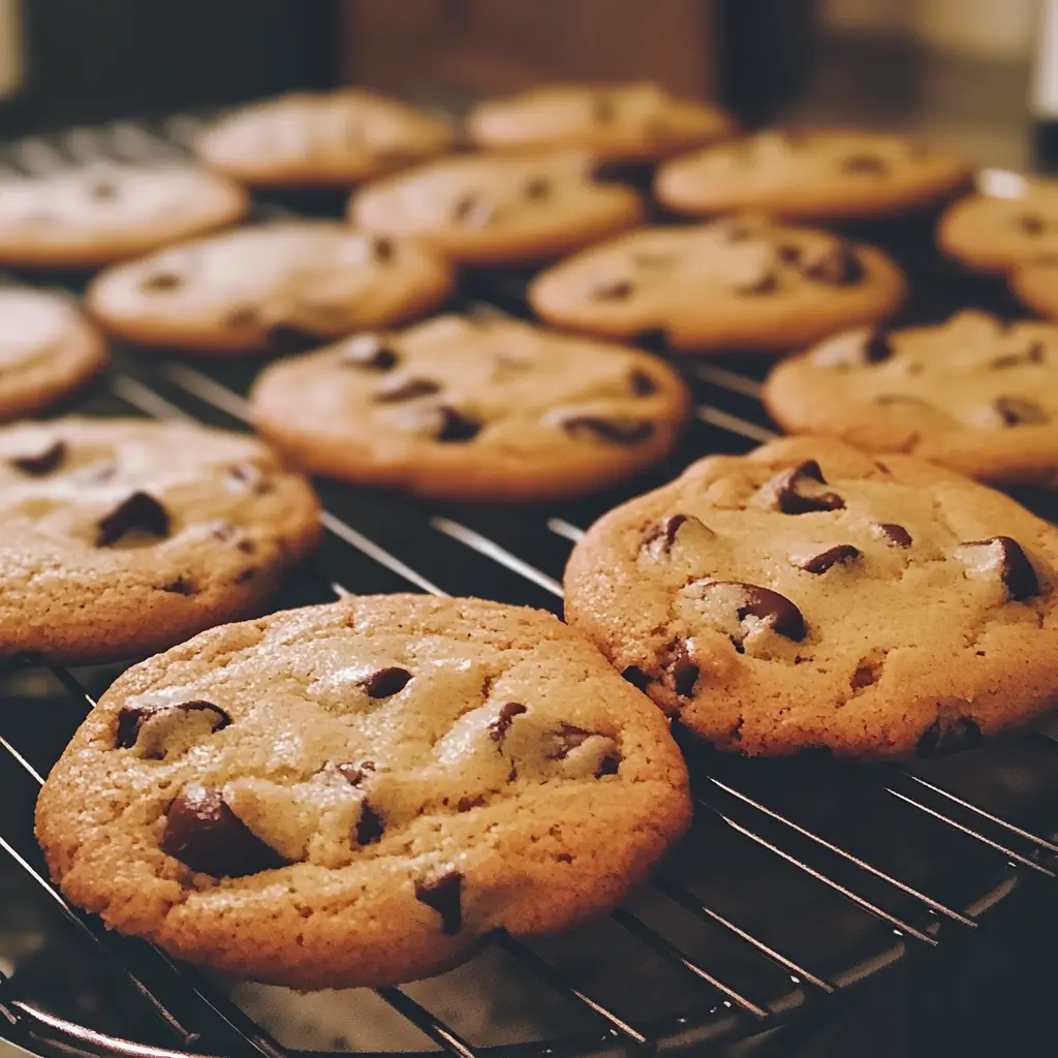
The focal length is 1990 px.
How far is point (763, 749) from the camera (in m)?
0.257
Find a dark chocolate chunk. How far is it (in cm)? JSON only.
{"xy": [213, 836], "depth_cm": 23.5}
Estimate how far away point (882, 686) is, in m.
0.259
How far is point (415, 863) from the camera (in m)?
0.235
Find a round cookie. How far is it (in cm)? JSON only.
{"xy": [360, 790], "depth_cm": 24.3}
